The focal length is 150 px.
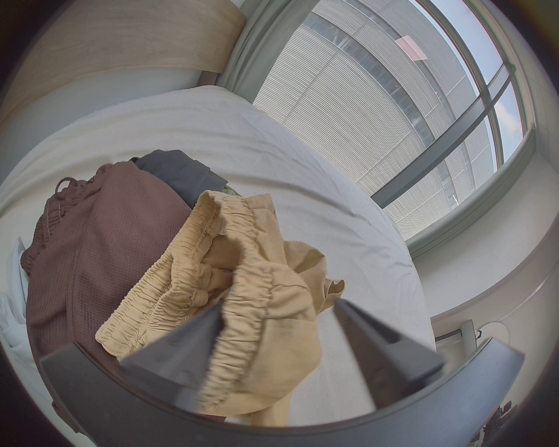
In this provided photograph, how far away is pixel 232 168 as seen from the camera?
0.322 meters

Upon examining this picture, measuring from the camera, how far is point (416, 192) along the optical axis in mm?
1075

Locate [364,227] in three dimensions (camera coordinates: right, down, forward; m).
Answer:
(0.381, 0.018, 0.620)

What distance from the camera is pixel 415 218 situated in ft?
4.166

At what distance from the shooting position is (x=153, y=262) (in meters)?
0.113

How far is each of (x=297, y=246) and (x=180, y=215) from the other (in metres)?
0.156

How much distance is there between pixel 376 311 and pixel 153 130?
0.730 m

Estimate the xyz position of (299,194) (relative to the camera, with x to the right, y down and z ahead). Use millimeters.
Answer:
(58, -85, 430)

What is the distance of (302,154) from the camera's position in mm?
697

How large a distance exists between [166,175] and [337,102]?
3.753 feet

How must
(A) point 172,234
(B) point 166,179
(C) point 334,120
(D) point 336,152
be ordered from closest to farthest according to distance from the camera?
(A) point 172,234, (B) point 166,179, (C) point 334,120, (D) point 336,152

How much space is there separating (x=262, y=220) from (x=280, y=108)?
1091mm

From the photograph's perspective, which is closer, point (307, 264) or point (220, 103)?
point (307, 264)

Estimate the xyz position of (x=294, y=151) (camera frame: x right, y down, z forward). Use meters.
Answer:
(0.071, -0.330, 0.648)

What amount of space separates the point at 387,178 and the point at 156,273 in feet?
5.214

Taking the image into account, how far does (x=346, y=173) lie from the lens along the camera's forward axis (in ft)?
3.940

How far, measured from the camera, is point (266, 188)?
0.357 m

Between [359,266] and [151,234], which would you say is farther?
[359,266]

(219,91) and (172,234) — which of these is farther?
(219,91)

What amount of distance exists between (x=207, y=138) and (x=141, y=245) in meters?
0.338

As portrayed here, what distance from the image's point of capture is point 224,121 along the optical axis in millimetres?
449

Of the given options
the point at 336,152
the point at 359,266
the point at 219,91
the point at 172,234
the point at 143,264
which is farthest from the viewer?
the point at 336,152

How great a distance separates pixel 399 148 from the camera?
95.3 centimetres
